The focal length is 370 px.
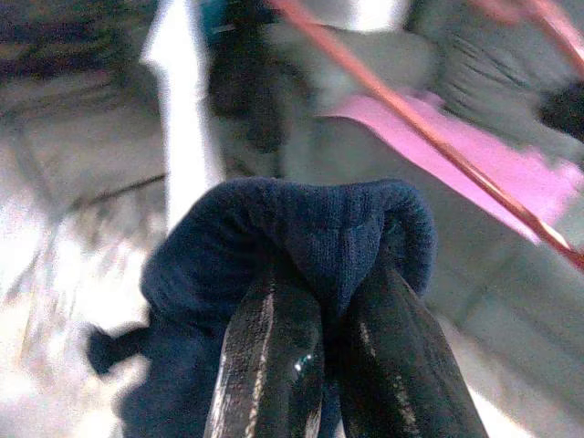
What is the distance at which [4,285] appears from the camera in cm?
90.4

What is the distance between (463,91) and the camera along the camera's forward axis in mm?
1113

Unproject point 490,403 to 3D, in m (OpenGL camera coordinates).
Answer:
(0.439, -0.417, -0.828)

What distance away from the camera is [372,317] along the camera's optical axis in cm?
6.2

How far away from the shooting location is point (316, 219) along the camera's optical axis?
2.70 inches

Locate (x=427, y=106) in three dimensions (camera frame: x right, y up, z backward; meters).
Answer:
(0.372, 0.315, -1.038)

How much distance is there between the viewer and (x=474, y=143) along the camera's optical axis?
92.5 centimetres

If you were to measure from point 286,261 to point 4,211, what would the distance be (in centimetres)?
133.5

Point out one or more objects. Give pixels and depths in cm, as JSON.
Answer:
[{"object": "cloth", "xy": [302, 237], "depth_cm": 6.9}]

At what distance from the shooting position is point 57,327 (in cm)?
84.0

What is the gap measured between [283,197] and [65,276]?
3.474 feet

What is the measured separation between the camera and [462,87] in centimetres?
111.0

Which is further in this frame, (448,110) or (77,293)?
(448,110)

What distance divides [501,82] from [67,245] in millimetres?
1285

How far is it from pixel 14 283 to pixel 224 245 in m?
1.075

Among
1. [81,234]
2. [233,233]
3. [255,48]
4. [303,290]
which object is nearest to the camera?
[303,290]

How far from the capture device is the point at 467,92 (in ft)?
3.613

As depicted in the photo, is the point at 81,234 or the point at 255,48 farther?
the point at 81,234
